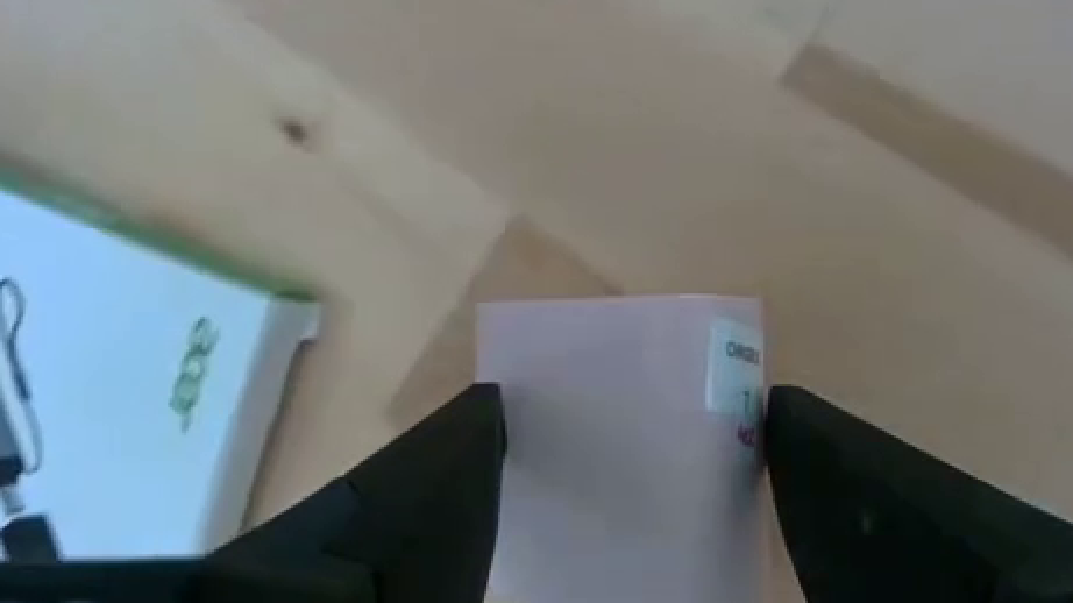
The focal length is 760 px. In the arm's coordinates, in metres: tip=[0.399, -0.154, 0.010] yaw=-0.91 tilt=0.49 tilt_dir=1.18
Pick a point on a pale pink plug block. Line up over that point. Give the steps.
Pale pink plug block: pixel (615, 445)
Spot straight below the gripper: (643, 423)
Offset right in the image ~ -0.002 m
Offset up in the image ~ -0.002 m
Image right, in the arm's axes = (cos(yaw), sin(yaw)) = (cos(-0.91), sin(-0.91)) = (0.614, -0.790)
Image up, in the arm's axes = (-sin(yaw), cos(yaw)) = (0.790, 0.614)
Move = offset right * image right + offset up * image up = -0.002 * (0.614, -0.790) + (-0.002) * (0.790, 0.614) = (-0.003, 0.000) m
Target = tip + move = (0.399, -0.154) + (-0.003, 0.000) = (0.396, -0.154) m
Distance to move = sqrt((-0.003)**2 + 0.000**2) = 0.003 m
Already lined up (within 0.02 m)? 0.003 < 0.02, so yes
